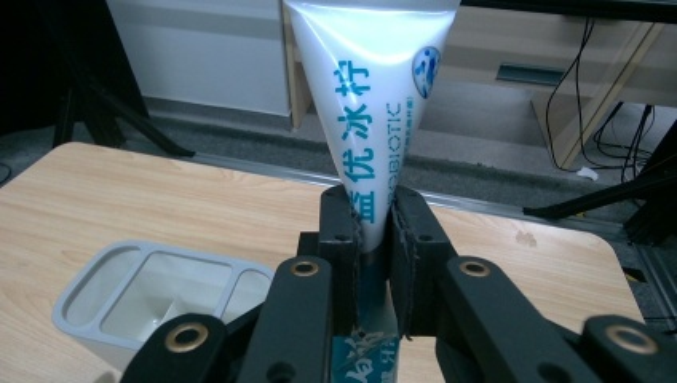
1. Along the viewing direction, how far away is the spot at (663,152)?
1077 millimetres
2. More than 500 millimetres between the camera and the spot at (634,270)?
yes
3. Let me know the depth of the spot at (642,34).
1053 millimetres
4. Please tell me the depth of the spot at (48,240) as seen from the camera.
413 millimetres
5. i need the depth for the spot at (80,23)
1208 millimetres
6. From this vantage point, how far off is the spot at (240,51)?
1356 millimetres
